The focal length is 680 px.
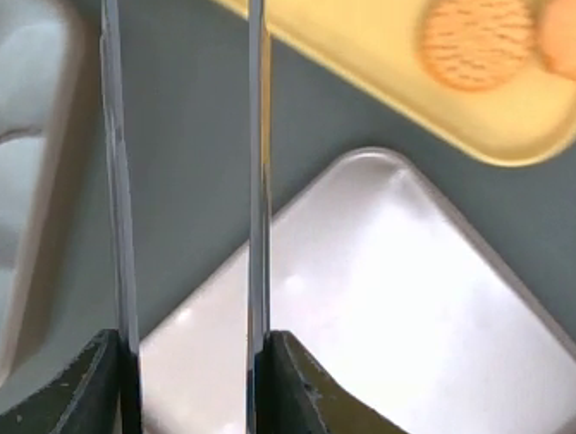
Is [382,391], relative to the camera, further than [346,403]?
Yes

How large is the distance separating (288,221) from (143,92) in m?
0.094

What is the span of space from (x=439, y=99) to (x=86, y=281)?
0.194 metres

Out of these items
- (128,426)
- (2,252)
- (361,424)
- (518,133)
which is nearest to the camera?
(361,424)

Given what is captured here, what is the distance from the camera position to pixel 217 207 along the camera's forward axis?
13.09 inches

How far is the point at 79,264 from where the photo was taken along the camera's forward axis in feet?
1.095

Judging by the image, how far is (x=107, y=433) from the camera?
107 mm

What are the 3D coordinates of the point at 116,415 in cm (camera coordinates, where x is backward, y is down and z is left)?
(-11.8, 3.6, 3.1)

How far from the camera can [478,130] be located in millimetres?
332

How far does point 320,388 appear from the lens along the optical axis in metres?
0.107

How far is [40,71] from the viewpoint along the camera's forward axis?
30.3cm

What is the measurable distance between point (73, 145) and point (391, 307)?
17.2 cm

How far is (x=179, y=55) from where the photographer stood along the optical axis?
32.4cm

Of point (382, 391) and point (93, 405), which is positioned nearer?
point (93, 405)

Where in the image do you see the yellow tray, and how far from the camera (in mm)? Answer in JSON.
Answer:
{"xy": [387, 6], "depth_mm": 323}

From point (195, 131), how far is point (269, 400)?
212mm

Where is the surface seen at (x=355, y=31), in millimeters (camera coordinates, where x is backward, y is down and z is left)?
(-324, -86, -30)

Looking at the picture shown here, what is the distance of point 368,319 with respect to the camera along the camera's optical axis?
34.2 centimetres
